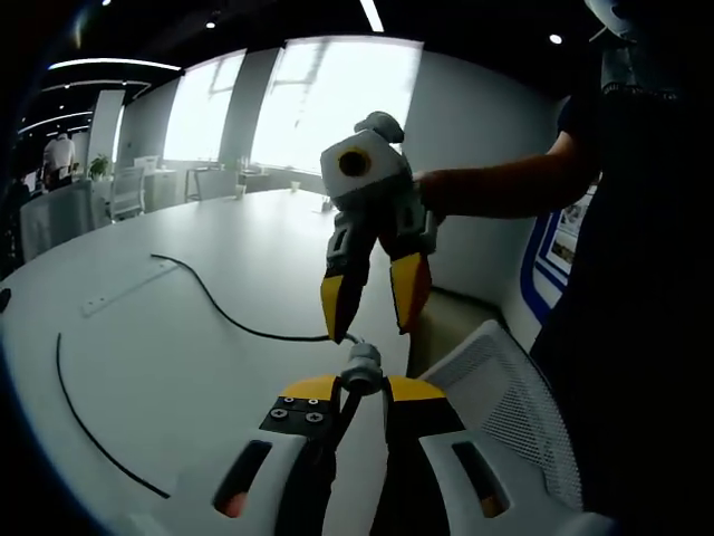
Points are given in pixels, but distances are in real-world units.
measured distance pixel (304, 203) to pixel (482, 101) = 2.16 metres.
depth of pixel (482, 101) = 1.77 metres.
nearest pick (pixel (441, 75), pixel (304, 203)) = Pixel (304, 203).
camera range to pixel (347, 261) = 0.18 metres.
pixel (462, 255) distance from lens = 2.30 metres.
